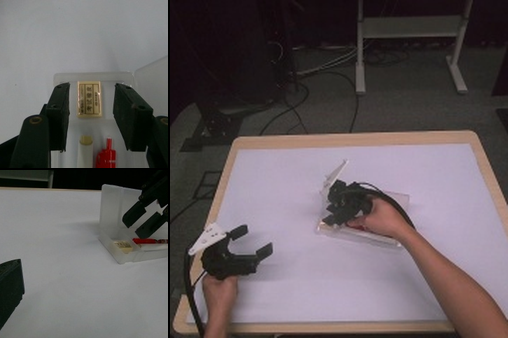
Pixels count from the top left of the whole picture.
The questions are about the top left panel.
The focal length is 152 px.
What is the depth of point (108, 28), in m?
0.173
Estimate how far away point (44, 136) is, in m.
0.058
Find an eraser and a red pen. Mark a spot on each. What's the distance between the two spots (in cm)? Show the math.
Eraser: pixel (90, 98), depth ≈ 13.5 cm
Red pen: pixel (106, 154), depth ≈ 12.4 cm
Difference across the image ≈ 4.7 cm
Depth difference = 13.5 - 12.4 = 1.1 cm
Total distance = sqrt(difference across the image^2 + depth difference^2) = sqrt(4.7^2 + 1.1^2) = 4.8 cm
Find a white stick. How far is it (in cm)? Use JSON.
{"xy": [86, 147], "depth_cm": 12.5}
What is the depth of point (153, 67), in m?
0.151
